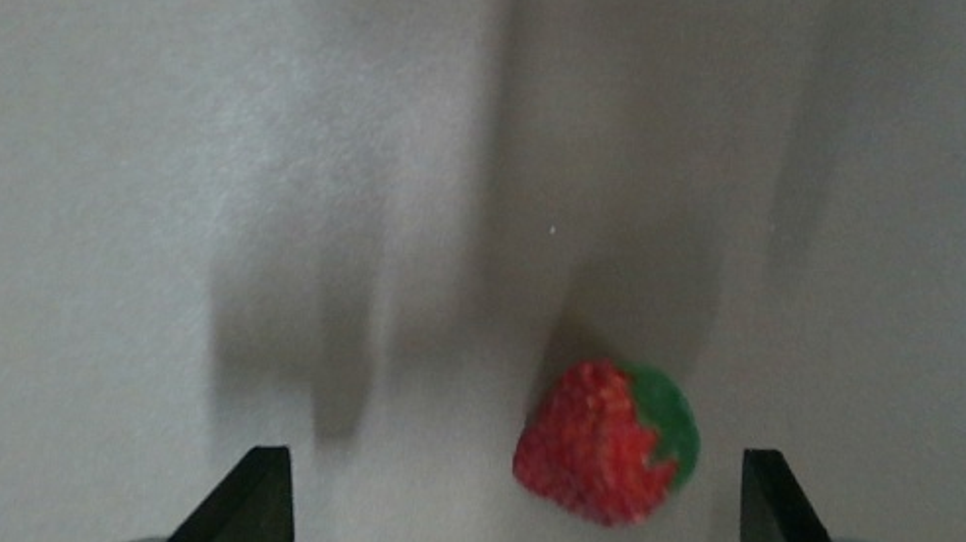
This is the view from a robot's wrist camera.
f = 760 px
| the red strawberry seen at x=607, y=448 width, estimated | 3.5cm. |
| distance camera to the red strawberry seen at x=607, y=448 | 15.6cm. |
